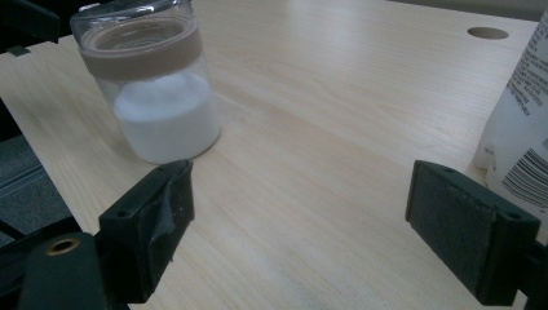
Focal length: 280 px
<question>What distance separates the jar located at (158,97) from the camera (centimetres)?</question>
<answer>19.1 centimetres</answer>
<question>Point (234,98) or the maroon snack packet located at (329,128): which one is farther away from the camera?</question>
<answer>Not in this picture</answer>
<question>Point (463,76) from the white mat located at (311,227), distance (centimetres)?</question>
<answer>White mat not visible</answer>
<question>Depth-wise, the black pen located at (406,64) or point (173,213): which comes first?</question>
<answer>No black pen visible</answer>
